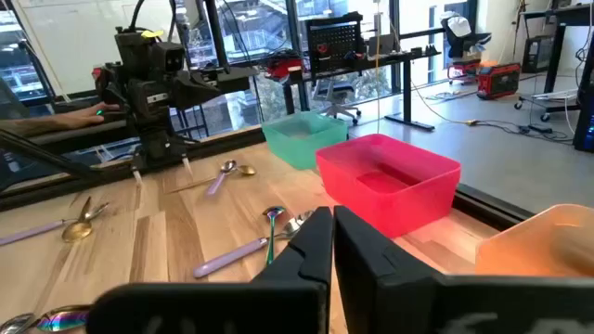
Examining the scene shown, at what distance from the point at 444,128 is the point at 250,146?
289.1 cm

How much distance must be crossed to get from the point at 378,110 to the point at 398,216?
12.057 feet

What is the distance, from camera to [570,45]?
333.8 centimetres

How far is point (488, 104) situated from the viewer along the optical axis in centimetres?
364.4

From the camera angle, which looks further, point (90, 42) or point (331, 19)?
point (90, 42)

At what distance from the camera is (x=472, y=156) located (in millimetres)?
2466

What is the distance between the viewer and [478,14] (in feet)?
15.282

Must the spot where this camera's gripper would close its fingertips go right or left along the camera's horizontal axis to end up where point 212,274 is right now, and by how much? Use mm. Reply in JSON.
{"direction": "left", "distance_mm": 116}

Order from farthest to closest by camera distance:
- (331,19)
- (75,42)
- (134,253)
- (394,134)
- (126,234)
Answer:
(394,134)
(75,42)
(331,19)
(126,234)
(134,253)

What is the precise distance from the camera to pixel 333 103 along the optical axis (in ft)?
12.586

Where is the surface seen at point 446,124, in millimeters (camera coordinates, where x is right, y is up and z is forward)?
(1546, 464, 3215)

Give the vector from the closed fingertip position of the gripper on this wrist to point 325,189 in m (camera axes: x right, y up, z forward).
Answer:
(0.028, -0.017, 0.395)

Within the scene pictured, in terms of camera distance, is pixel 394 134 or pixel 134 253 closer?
pixel 134 253

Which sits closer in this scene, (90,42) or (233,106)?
(90,42)

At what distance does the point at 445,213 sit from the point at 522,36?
19.325 feet

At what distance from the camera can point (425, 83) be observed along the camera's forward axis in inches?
180.47

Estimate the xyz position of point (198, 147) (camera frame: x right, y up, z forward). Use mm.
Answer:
(-262, 51, 762)

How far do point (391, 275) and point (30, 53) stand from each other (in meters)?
3.493

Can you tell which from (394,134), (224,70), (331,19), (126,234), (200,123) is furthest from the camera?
(200,123)

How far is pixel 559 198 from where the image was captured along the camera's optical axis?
5.841 ft

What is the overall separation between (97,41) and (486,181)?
327.8 centimetres

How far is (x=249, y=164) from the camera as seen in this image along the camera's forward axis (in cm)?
65.5

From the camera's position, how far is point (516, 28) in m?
4.703

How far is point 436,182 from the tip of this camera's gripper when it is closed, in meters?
0.279

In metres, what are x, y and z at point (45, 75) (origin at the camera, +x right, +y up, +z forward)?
(-2.161, 0.782, 2.523)

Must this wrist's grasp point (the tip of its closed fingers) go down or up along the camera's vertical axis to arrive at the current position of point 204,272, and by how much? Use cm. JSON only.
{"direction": "down", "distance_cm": 10.4}

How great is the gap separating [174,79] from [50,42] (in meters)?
2.809
